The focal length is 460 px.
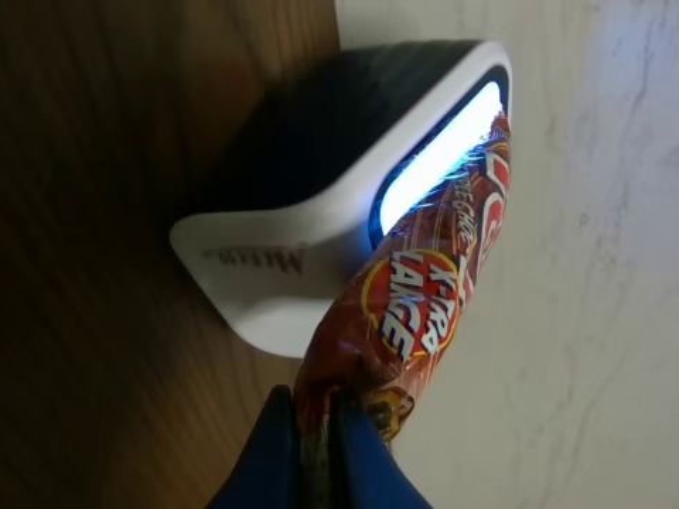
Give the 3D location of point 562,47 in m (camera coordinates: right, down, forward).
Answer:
(0.095, -0.089, 0.202)

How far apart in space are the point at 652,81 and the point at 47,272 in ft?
0.798

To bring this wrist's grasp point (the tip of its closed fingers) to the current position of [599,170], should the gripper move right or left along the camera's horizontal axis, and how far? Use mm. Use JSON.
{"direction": "right", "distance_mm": 130}

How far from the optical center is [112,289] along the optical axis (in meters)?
0.136

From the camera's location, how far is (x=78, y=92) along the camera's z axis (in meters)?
0.116

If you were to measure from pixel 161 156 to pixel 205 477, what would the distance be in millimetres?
140

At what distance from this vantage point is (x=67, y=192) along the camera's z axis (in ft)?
0.386

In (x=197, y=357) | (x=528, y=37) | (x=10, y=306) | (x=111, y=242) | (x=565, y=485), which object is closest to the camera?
(x=10, y=306)

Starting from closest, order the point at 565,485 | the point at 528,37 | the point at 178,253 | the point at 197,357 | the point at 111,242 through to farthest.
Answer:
the point at 111,242, the point at 178,253, the point at 197,357, the point at 528,37, the point at 565,485

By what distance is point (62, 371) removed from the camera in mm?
125

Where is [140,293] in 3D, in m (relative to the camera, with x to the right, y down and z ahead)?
(-0.066, 0.013, 0.147)

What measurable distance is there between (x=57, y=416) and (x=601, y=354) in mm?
296

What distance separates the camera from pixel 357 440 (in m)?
0.068

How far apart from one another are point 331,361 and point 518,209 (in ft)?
0.654

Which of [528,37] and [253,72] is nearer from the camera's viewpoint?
[253,72]

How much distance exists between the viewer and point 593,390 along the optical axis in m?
0.326

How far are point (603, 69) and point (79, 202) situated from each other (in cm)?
21.4

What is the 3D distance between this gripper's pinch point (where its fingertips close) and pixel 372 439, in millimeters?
29

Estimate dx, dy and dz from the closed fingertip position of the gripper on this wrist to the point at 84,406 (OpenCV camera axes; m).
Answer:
(-0.070, 0.012, 0.038)

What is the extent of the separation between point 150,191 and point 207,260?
1.13 inches

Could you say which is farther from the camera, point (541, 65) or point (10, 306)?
point (541, 65)

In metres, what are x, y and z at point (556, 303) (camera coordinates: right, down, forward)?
(0.128, 0.029, 0.280)

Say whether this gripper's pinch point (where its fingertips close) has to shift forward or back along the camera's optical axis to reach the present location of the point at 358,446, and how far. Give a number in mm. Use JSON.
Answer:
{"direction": "back", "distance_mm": 28}

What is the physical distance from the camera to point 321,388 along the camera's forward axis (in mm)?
84

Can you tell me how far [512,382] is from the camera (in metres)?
0.344

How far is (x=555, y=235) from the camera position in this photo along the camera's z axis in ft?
0.824

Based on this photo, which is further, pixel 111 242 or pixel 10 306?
pixel 111 242
